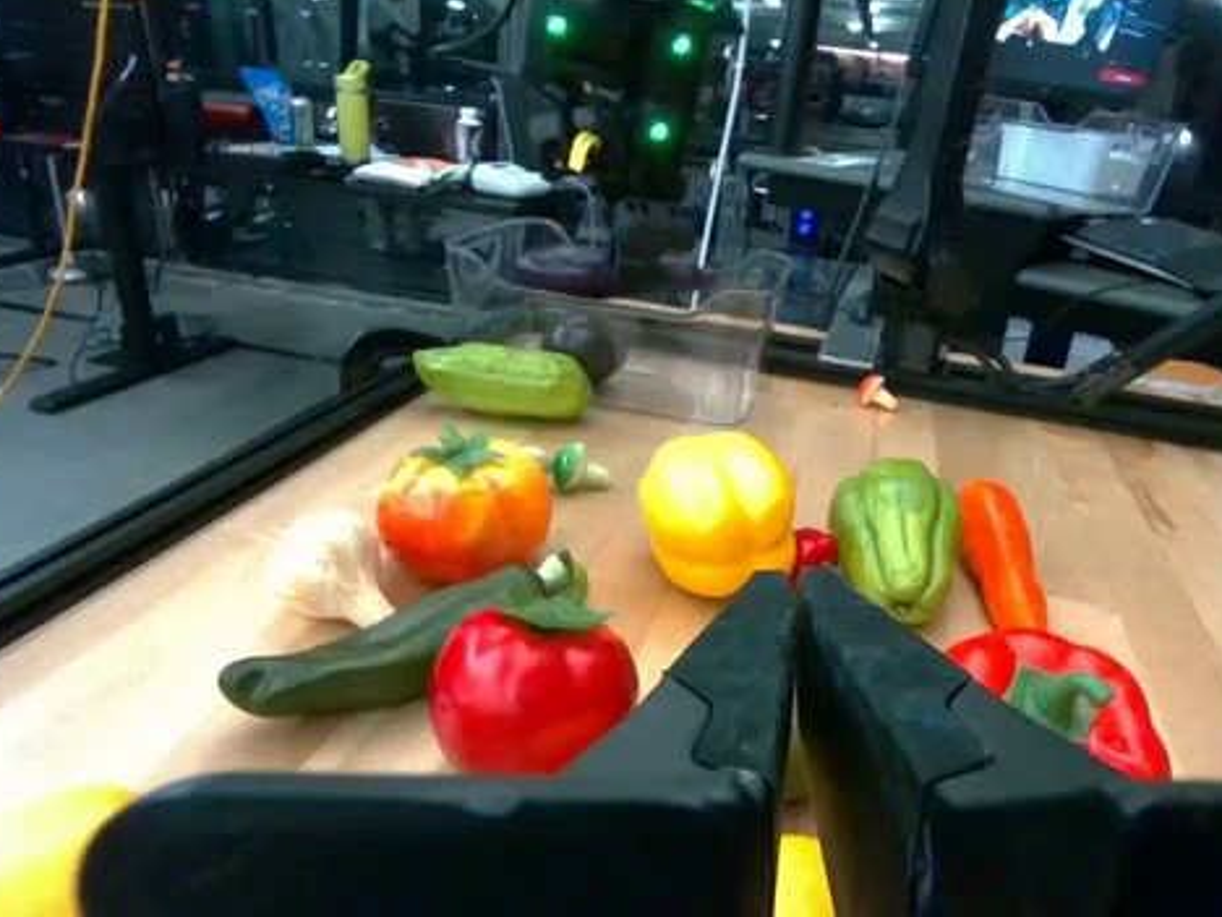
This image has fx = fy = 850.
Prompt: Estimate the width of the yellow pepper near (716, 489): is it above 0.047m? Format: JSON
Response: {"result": true}

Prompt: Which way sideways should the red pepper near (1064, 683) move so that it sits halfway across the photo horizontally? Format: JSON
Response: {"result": "left"}

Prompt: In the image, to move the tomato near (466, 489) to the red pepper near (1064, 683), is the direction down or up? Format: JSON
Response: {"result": "down"}

